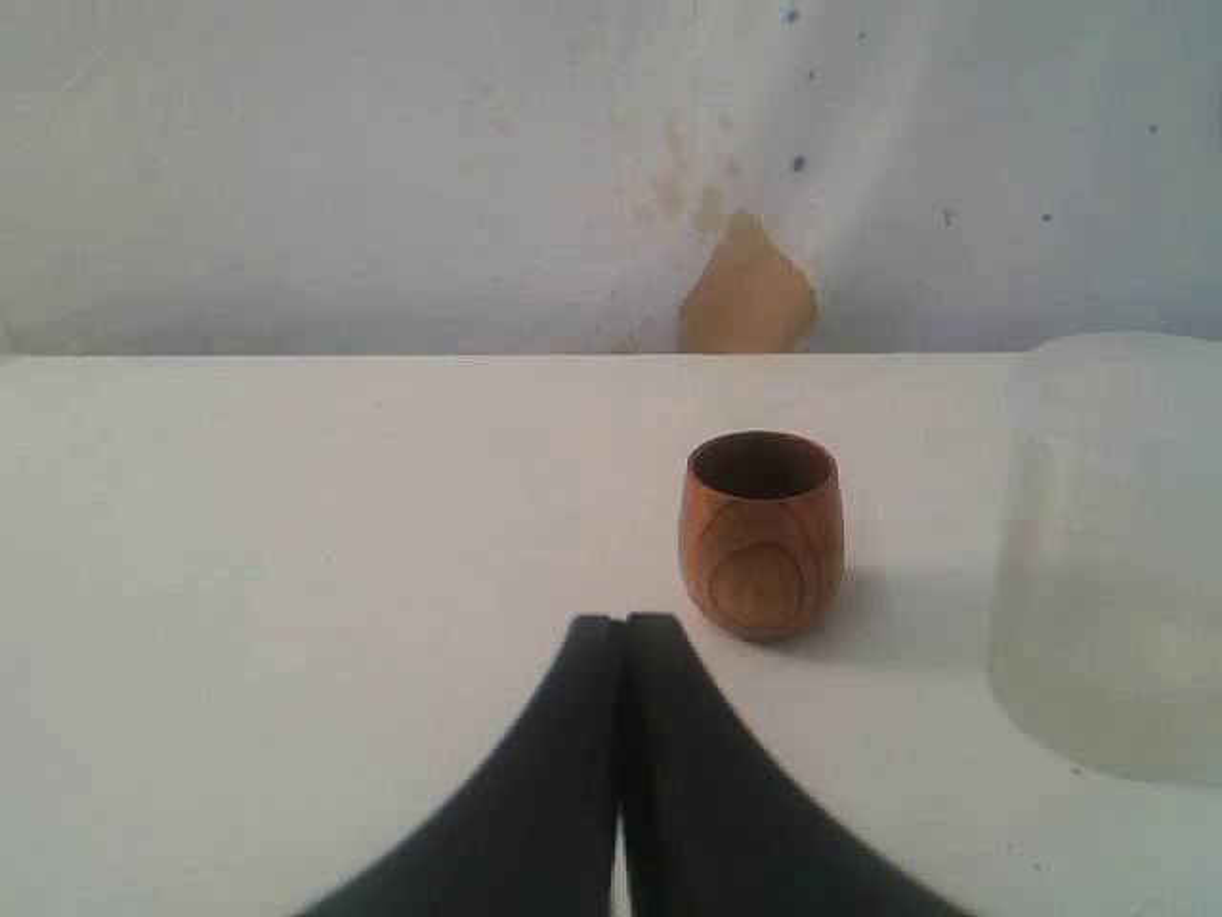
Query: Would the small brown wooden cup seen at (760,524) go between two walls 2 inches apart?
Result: No
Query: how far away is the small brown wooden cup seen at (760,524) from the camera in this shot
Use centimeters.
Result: 39.5 centimeters
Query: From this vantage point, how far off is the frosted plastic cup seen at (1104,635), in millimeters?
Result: 338 millimeters
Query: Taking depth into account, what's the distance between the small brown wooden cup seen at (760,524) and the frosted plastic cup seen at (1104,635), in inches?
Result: 5.1 inches
